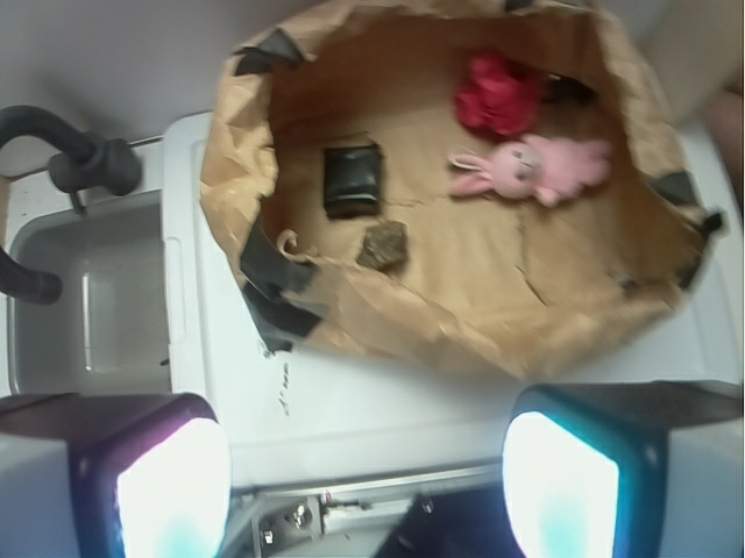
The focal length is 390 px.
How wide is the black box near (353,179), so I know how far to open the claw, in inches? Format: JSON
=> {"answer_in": 1.6}
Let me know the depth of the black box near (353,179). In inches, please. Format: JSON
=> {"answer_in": 10.7}
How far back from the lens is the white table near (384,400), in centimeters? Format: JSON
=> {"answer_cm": 26.8}
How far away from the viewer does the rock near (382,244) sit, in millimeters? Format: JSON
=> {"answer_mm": 256}
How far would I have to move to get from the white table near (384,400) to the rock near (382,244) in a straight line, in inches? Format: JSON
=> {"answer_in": 4.3}
